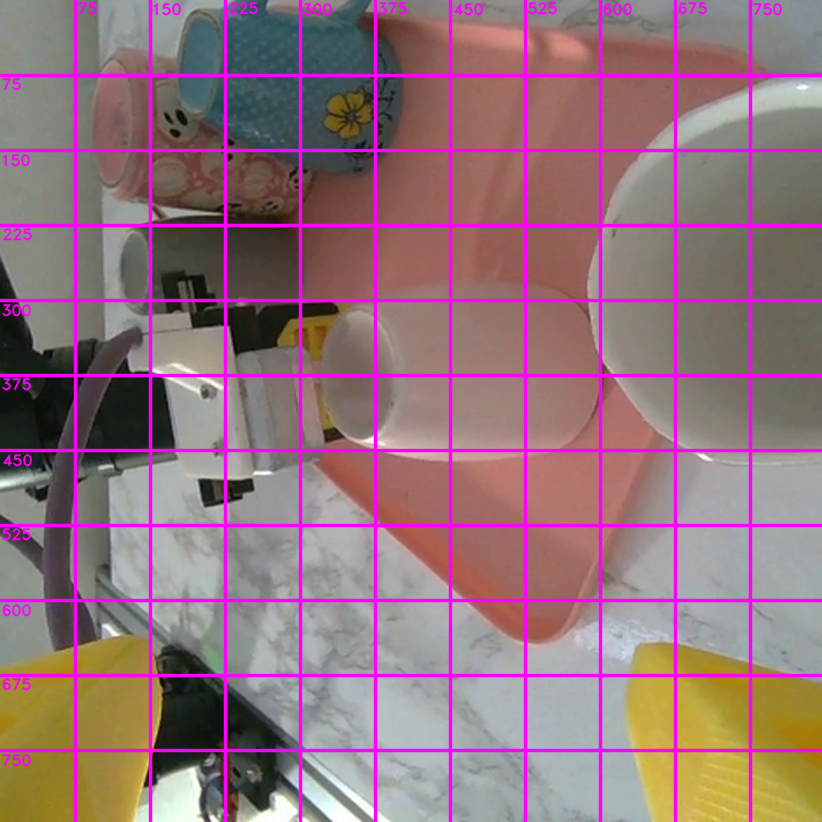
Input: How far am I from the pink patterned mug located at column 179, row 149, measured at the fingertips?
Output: Roughly 370 millimeters
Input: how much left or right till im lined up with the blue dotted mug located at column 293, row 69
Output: Left 52 millimeters
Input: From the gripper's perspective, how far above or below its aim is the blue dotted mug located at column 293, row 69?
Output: Up 82 millimeters
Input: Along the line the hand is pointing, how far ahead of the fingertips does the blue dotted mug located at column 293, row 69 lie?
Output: Roughly 313 millimeters
